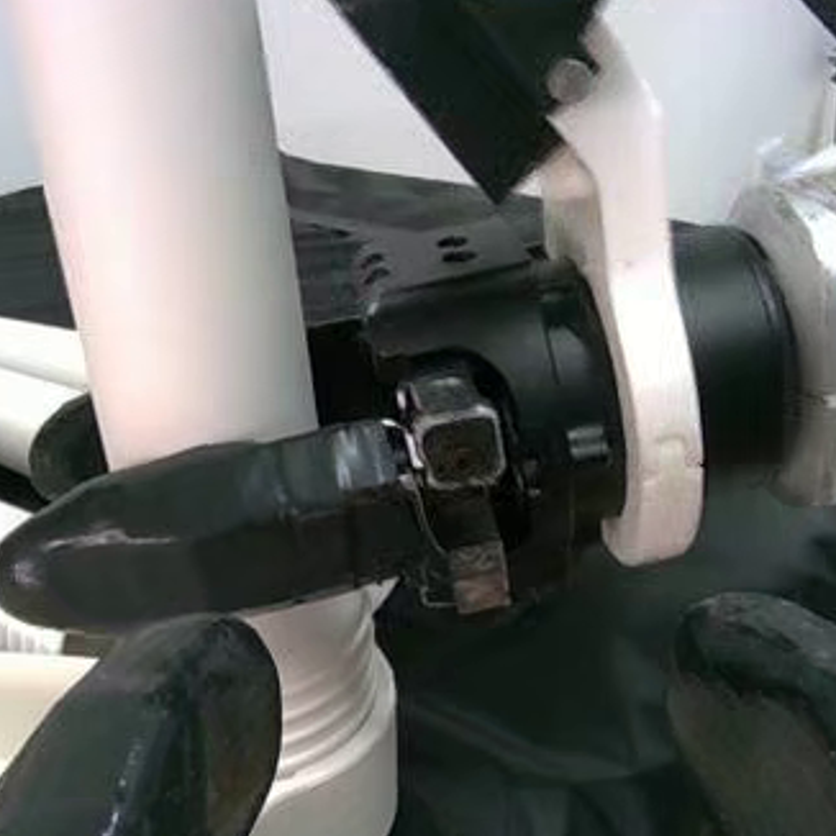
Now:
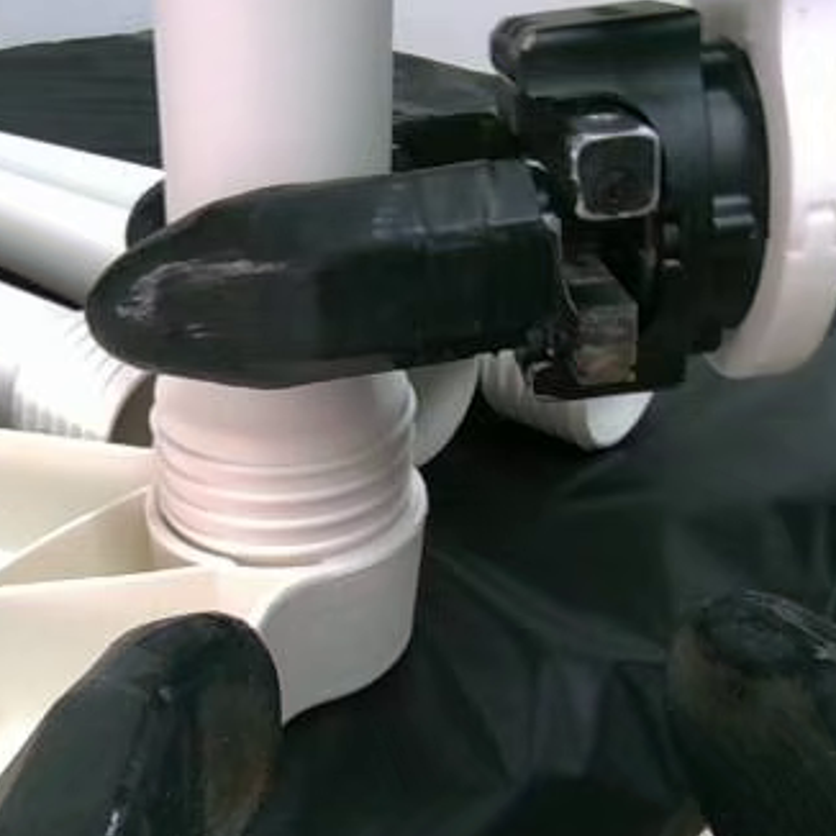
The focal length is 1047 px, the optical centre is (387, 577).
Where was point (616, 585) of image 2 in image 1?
[578, 713]
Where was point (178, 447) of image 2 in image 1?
hidden
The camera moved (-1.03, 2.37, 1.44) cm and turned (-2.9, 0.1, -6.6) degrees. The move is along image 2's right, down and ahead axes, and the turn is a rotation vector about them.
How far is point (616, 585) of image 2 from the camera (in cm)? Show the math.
Match in image 1: (578, 713)
Lens distortion: small
Corrected for the turn = (578, 713) rotated by (2.9, -0.1, 6.6) degrees = (561, 680)
Parallax in y = 680 − 585 = 95 px
Pixels from centre = 680 − 577 = 103 px
Depth = (focal length × move down − pixels from centre × move ahead) ÷ parallax = (1047 × 2.37 − 103 × 1.44) ÷ 95 = (2481.39 − 148.32) ÷ 95 = 2333.07 ÷ 95 = 24.6 cm
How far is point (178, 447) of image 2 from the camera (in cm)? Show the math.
Match in image 1: hidden, so can't triangulate
Depth by eye ≈ 17.7 cm
